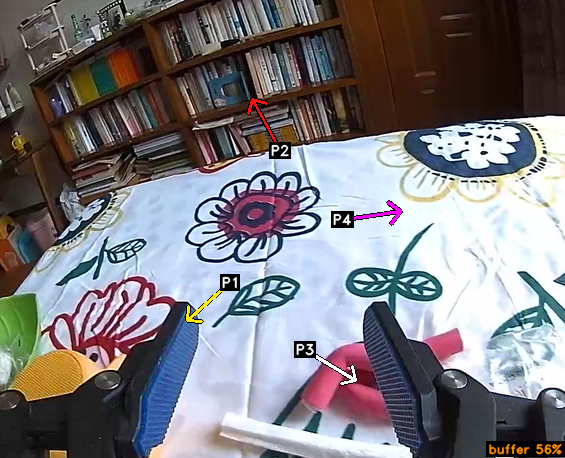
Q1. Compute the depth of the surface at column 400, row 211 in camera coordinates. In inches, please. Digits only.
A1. 12.2

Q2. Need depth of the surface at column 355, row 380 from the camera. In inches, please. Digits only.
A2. 7.3

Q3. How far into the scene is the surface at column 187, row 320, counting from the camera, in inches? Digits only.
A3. 4.4

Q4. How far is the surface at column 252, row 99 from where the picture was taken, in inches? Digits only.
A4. 58.7

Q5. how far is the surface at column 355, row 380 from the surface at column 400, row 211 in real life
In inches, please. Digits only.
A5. 6.7

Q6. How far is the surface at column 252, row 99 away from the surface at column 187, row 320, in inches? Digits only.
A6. 59.2

